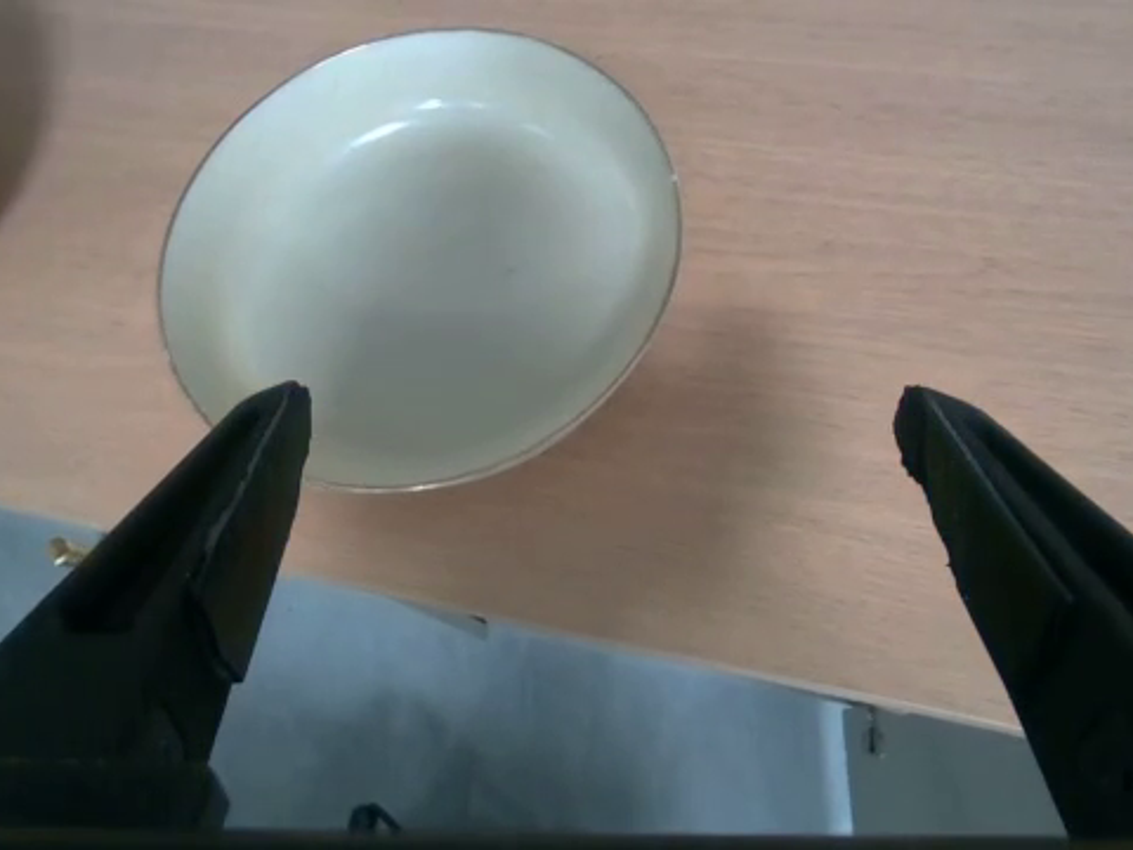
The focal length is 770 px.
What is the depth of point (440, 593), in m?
0.201
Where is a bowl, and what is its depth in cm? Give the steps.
Location: (421, 258)
Endpoints: (164, 260), (676, 260)
Span in the image = 676 - 164 = 512 px
Physical span ≈ 14.0 cm
Depth = focal length · physical span / span in the image = 770 · 14.0 / 512 = 21.1 cm
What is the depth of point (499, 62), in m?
0.229
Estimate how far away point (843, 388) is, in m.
0.202
